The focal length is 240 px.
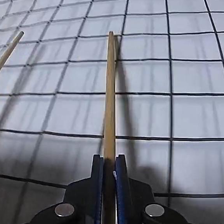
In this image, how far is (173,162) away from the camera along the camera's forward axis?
0.477 ft

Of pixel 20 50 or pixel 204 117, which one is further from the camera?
pixel 20 50

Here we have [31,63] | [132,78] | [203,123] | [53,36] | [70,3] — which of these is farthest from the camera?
[70,3]

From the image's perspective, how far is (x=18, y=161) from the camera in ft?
0.539

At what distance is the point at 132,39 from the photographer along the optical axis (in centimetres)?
22.6

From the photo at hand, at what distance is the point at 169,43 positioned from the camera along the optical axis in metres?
0.213

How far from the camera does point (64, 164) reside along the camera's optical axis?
0.516 feet

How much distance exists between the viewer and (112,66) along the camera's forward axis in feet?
0.607

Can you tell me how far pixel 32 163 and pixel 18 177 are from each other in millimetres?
14

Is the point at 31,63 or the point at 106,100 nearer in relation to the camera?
the point at 106,100

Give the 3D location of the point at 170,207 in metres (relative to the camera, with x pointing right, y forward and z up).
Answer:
(0.034, 0.128, -0.055)

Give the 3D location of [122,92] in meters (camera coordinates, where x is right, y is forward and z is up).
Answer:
(0.009, 0.187, 0.015)

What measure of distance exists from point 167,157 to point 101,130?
0.051 meters

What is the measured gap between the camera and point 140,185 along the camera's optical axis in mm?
97

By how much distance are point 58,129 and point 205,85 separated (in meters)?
0.118

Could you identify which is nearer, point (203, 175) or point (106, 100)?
point (203, 175)

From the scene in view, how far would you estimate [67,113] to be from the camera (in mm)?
184

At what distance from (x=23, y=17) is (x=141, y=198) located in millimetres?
303

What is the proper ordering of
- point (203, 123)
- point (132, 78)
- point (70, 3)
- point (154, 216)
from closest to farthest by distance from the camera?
point (154, 216), point (203, 123), point (132, 78), point (70, 3)

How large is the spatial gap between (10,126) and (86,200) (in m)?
0.125

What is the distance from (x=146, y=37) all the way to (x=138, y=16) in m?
0.042

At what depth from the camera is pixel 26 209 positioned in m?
0.140

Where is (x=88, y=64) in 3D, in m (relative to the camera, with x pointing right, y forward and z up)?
(-0.021, 0.214, 0.043)
